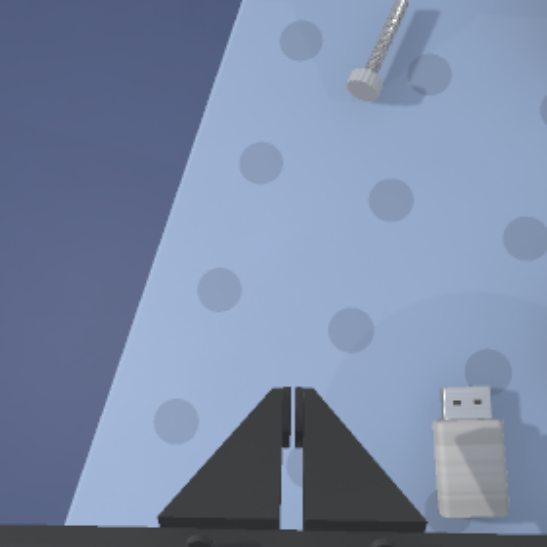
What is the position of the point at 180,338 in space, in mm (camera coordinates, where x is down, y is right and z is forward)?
(24, -33, 194)

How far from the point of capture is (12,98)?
92.4cm

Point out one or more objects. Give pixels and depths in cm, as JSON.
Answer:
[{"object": "plug", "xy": [469, 456], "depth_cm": 17.0}, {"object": "bolt", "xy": [366, 79], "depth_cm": 19.6}]

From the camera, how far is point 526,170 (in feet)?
0.648

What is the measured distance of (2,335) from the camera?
0.845 meters

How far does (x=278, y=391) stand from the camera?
14.1cm

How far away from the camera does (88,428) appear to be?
2.645 ft

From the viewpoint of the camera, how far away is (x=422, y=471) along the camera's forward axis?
17.8cm

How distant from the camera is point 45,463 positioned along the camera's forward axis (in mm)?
800

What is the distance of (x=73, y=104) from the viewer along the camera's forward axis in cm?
91.5
